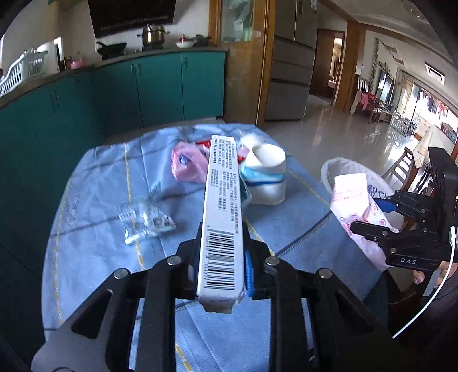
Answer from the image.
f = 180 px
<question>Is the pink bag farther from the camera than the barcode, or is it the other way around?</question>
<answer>the pink bag</answer>
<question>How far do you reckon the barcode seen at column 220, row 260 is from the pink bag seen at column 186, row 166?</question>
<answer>21.6 cm</answer>
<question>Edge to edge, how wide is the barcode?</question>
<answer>1.4 cm</answer>
